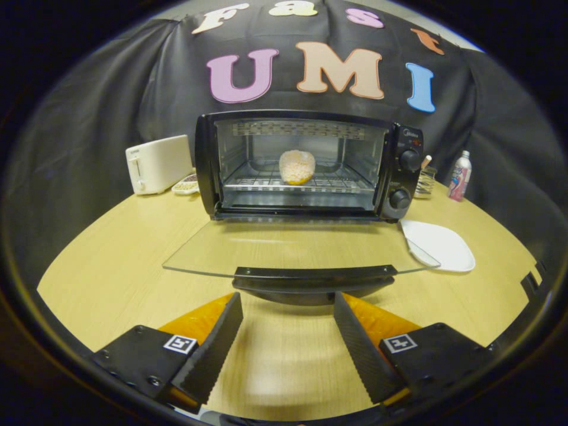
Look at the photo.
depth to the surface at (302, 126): 28.4 centimetres
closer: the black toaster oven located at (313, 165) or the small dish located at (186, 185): The black toaster oven
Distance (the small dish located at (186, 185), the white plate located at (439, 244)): 58.4 centimetres
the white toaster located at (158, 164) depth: 42.2 centimetres
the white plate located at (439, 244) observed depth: 24.5 centimetres
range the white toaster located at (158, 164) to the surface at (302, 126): 38.8 centimetres
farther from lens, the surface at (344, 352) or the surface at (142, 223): The surface at (142, 223)
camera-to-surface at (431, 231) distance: 28.1 centimetres
